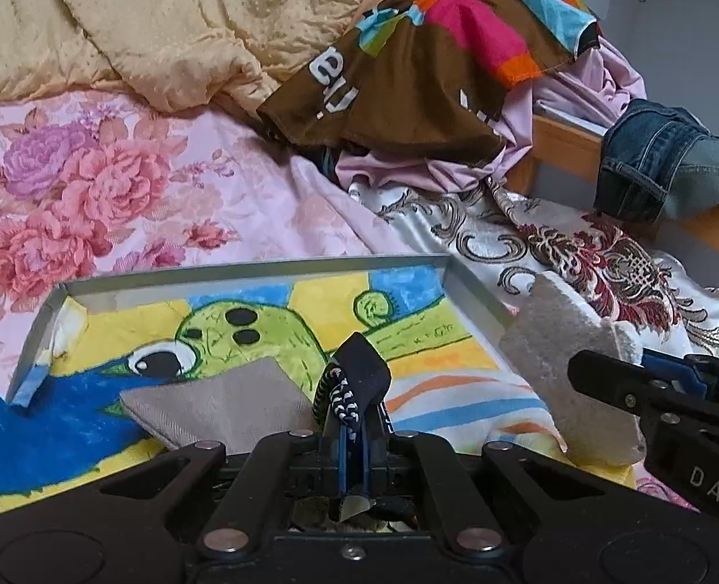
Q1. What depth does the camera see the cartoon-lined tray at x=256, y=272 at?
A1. About 0.354 m.

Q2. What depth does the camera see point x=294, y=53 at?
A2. About 0.577 m.

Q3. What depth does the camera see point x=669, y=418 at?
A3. About 0.104 m.

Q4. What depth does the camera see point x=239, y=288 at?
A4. About 0.351 m.

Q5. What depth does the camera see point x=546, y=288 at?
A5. About 0.188 m.

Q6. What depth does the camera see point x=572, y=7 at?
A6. About 0.456 m.

